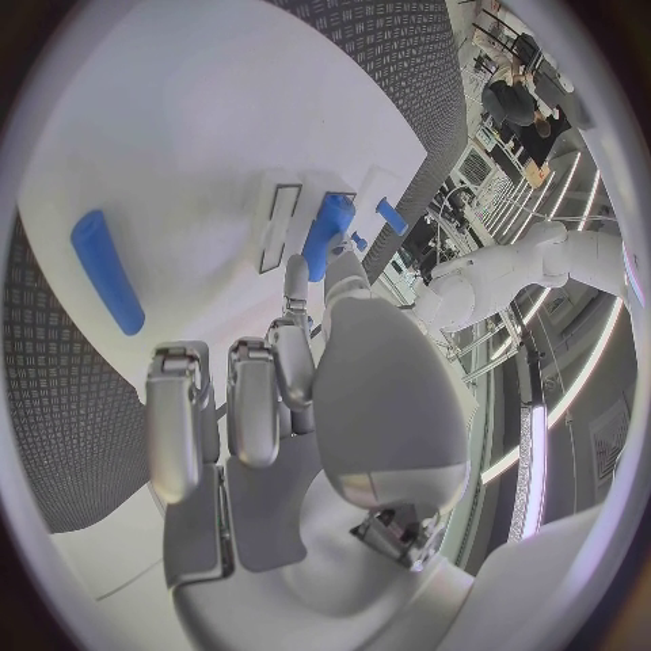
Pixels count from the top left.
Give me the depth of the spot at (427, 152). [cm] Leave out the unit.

20.8

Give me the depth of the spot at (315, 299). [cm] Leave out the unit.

30.4

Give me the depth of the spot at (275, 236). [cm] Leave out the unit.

11.2

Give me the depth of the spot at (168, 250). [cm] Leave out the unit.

7.1

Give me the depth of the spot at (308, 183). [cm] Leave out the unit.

10.2

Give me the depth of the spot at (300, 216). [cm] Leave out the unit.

11.4

